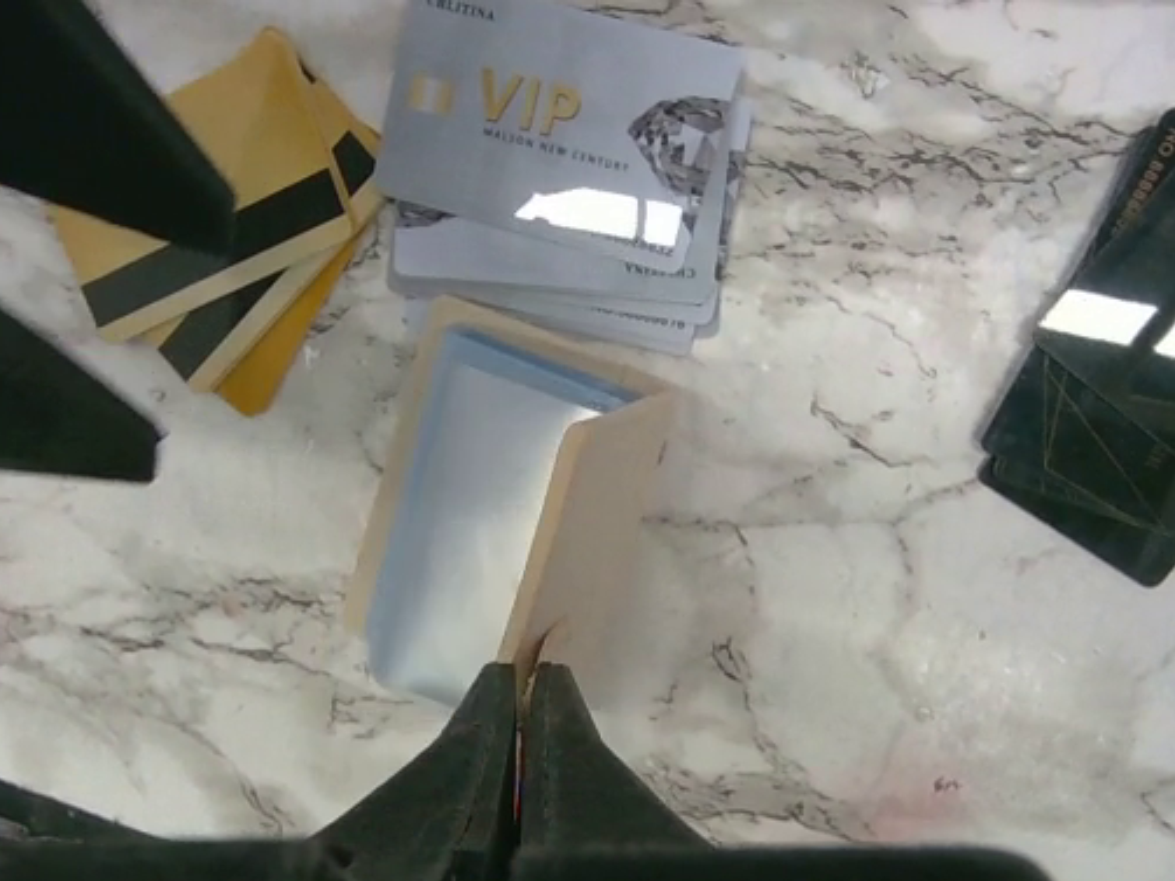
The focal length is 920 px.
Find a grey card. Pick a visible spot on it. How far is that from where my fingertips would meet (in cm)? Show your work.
Where the fingertips would meet: pixel (531, 687), depth ≈ 14.9 cm
Grey card: pixel (554, 122), depth ≈ 22.9 cm
Ahead = object depth - fingertip depth = 22.9 - 14.9 = 8.0 cm
Right of the fingertips ≈ 0.2 cm
Down from the fingertips ≈ -13.1 cm
Total distance = √(ahead² + right² + down²) = √(8.0² + 0.2² + (-13.1)²) = 15.4 cm
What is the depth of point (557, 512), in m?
0.150
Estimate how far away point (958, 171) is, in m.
0.220
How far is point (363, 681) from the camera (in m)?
0.283
